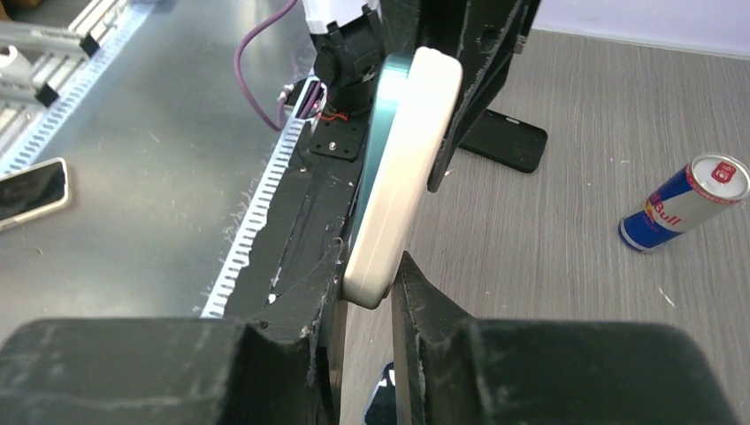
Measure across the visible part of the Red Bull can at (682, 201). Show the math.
Physical size ≈ 5.6 cm
Edge pixels: (669, 177), (697, 226)
Apparent size = sqrt((697 - 669)^2 + (226 - 177)^2) = 56 px
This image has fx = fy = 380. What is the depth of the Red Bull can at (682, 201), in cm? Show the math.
Depth = focal length * physical size / apparent size = 380 * 5.6 / 56 = 38.0 cm
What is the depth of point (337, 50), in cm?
43.7
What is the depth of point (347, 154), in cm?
52.5
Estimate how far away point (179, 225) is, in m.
0.490
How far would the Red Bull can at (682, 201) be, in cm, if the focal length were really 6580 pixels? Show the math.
Depth = focal length * physical size / apparent size = 6580 * 5.6 / 56 = 658.0 cm
